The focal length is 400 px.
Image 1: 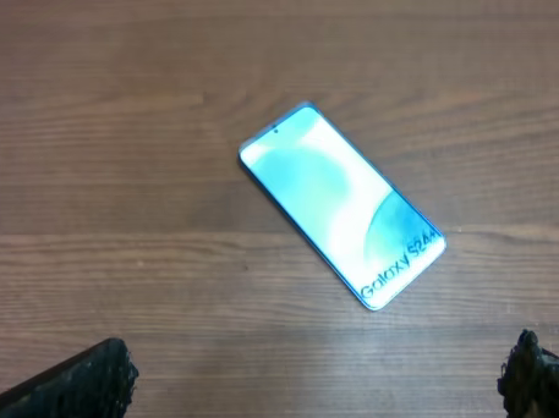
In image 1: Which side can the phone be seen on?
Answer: right
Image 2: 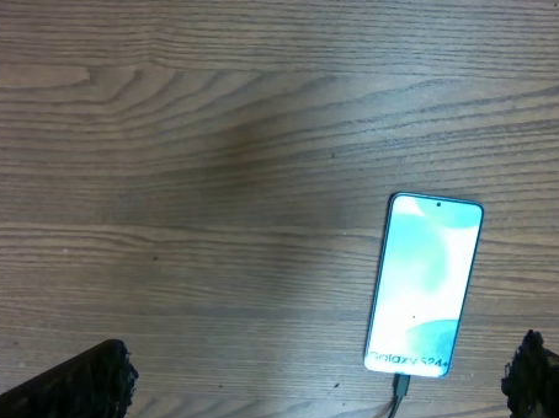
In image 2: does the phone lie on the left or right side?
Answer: right
